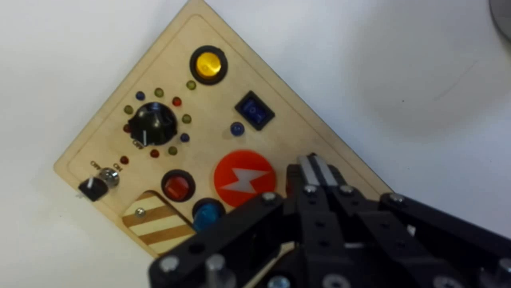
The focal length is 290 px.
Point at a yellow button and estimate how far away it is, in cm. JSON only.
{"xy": [208, 65], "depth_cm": 17.0}
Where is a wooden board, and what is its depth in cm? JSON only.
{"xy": [297, 135], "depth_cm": 17.7}
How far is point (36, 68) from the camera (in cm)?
21.1
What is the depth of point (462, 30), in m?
0.18
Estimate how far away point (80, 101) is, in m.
0.21
